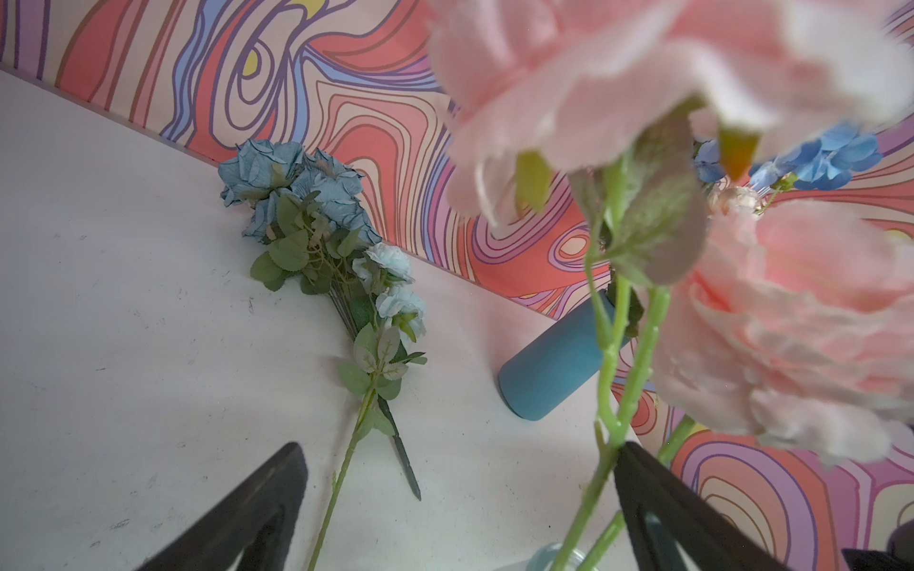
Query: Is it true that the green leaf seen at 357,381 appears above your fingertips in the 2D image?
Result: Yes.
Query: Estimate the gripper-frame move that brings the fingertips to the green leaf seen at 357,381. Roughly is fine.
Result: In the end effector's frame, the offset from the fingertips to the green leaf seen at 357,381 is 0.10 metres left, 0.14 metres down and 0.18 metres forward.
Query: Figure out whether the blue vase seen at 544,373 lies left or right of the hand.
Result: Relative to the end effector, the blue vase seen at 544,373 falls on the right.
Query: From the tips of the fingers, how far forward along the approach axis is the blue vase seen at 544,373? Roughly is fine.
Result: The fingertips would come level with the blue vase seen at 544,373 after a forward move of 0.30 metres.
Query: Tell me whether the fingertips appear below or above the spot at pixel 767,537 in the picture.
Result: In the picture, the fingertips are above the spot at pixel 767,537.
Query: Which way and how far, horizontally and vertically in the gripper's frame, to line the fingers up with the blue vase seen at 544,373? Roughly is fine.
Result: The in-plane displacement from the gripper axis to the blue vase seen at 544,373 amounts to 0.13 metres right and 0.24 metres down.
